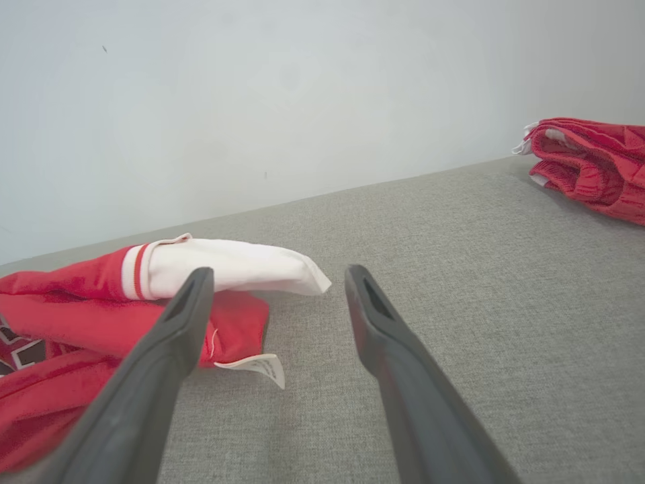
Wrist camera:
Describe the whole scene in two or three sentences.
A red piece of fabric with white parts lies crumpled on a grey surface at the left, and another bundled red fabric item sits at the upper right. A pale, plain wall is behind them. Two dark gripper fingers reach in from the bottom of the view.
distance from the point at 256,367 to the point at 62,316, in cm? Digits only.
12.1
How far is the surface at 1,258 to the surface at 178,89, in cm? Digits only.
56.9
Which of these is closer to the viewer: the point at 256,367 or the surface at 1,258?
point at 256,367
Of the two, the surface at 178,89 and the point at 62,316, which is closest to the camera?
point at 62,316
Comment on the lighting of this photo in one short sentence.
The scene is evenly and brightly lit, with only soft shadows.
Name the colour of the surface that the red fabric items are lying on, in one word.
Grey
